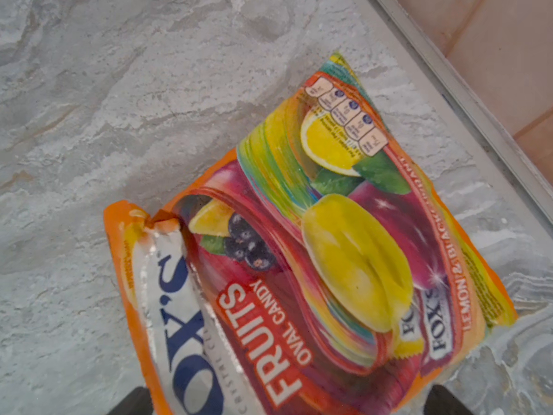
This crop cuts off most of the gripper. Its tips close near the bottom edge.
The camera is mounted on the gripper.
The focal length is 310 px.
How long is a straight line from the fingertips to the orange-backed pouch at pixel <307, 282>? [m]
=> 0.038
